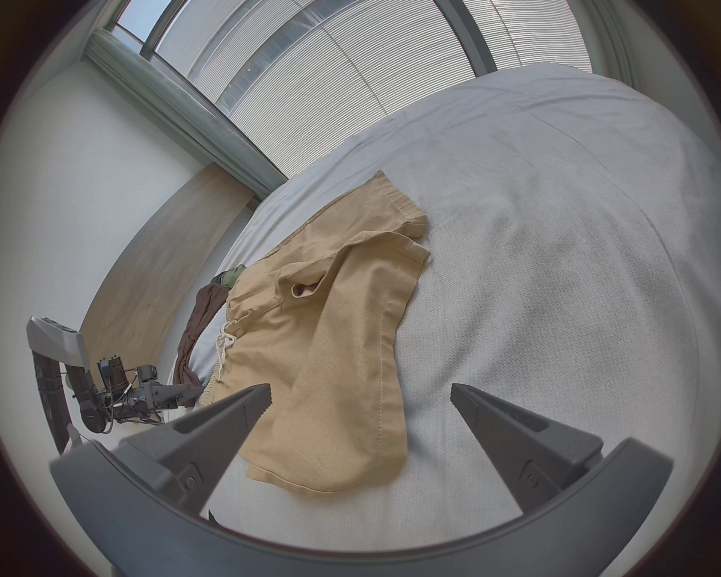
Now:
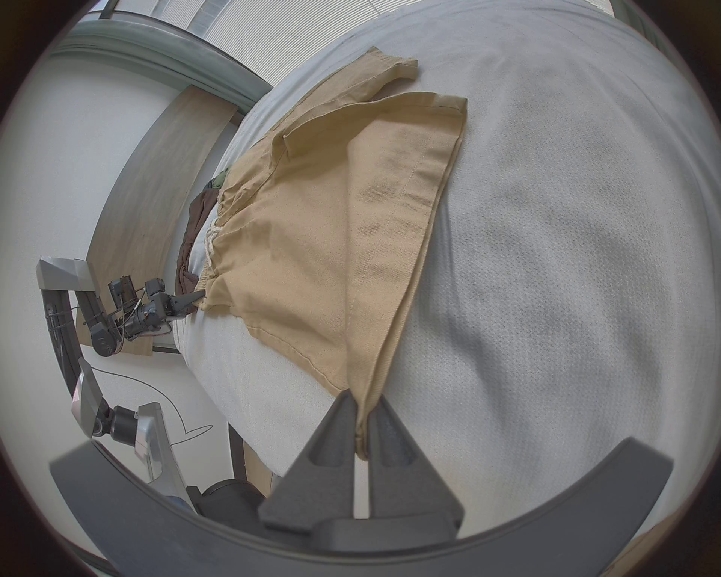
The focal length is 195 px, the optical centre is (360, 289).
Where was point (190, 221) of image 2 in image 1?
[196, 309]
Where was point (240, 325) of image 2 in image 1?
[242, 457]
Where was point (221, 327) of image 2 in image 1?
hidden
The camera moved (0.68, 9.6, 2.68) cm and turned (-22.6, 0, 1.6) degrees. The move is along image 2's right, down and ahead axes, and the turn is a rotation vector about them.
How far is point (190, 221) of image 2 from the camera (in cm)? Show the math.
Match in image 1: (196, 309)
Lens distortion: too large to triangulate
Depth ≈ 47.6 cm
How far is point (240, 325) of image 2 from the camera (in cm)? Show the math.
Match in image 1: (242, 457)
Lens distortion: too large to triangulate
Depth ≈ 23.6 cm
